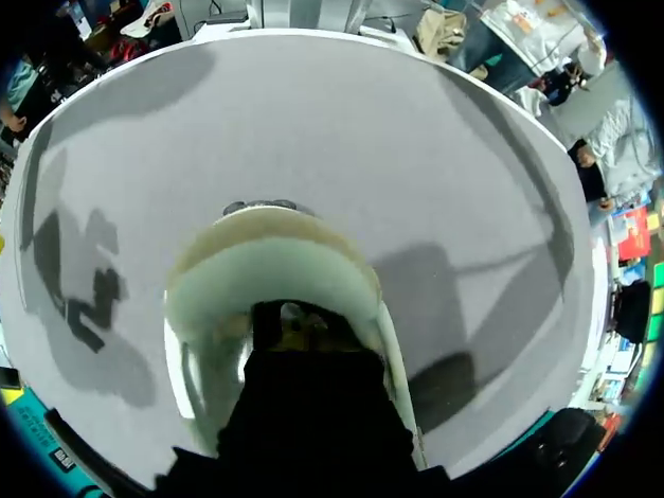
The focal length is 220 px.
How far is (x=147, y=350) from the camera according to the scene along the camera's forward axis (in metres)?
0.118

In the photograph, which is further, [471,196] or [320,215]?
[471,196]

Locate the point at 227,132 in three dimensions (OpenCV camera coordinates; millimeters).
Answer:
(-86, -97, 154)

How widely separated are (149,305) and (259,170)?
0.445ft

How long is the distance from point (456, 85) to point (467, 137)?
0.114m

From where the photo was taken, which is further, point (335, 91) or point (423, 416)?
point (335, 91)

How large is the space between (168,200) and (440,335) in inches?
9.59

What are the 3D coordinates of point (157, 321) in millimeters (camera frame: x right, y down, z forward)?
(-130, 55, 124)

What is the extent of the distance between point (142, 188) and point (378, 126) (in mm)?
216

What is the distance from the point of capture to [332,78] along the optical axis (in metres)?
0.181

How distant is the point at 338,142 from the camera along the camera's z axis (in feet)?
0.555

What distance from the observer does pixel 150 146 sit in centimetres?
13.9

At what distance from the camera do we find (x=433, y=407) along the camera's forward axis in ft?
0.498

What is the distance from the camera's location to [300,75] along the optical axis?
0.176 m

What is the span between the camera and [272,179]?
0.509 feet

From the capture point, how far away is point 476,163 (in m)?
0.198

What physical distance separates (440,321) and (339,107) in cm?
20.6

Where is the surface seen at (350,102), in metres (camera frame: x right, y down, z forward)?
(0.018, -0.138, 0.179)

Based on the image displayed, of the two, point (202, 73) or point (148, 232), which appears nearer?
point (148, 232)

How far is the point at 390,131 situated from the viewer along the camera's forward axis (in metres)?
0.181

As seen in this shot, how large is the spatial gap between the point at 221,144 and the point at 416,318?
20.7 centimetres
